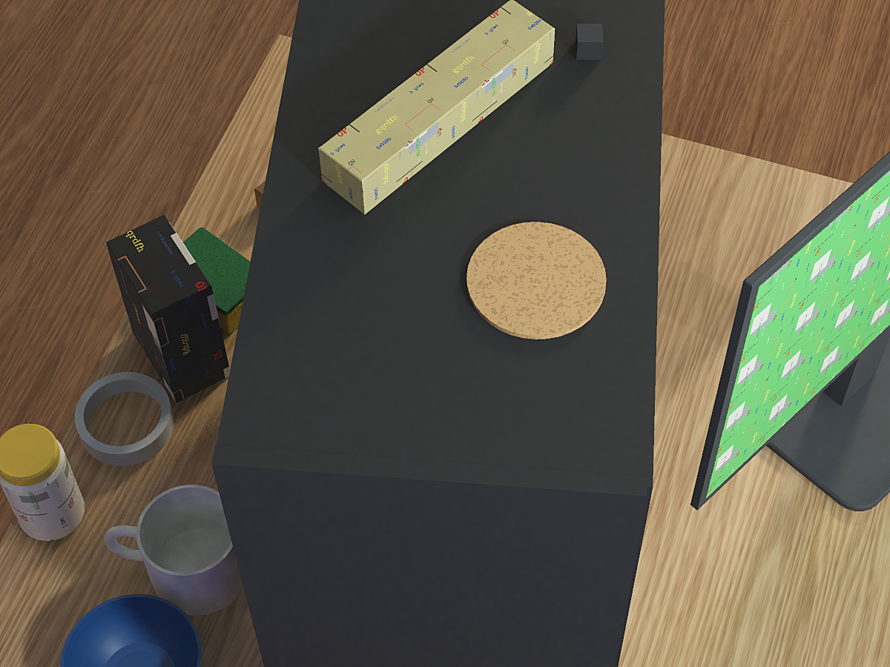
Question: How much distance separates the camera from the spot at (155,350)? Use a full sentence.
Answer: The spot at (155,350) has a depth from the camera of 1.65 m.

Question: i need the depth for the monitor located at (805,347)
Use a full sentence.
Answer: Relative to the camera, the monitor located at (805,347) sits at a depth of 1.39 m.

Question: If I drew a straight line from the jar located at (39,482) to the monitor located at (805,347), how long would it be? Use a full sentence.
Answer: The vector from the jar located at (39,482) to the monitor located at (805,347) has a length of 0.68 m.

Question: Which is more close to camera, the spot at (536,10) or the jar located at (39,482)? Use a full sentence.
Answer: Between the spot at (536,10) and the jar located at (39,482), the one more in the foreground is the spot at (536,10).

Question: depth from camera for the mug located at (185,546)
Use a full sentence.
Answer: From the lens, the mug located at (185,546) is about 1.60 m away.

Question: Taking 2.6 m as the threshold, is the spot at (240,275) beyond it from the camera? True or false?
Answer: False.

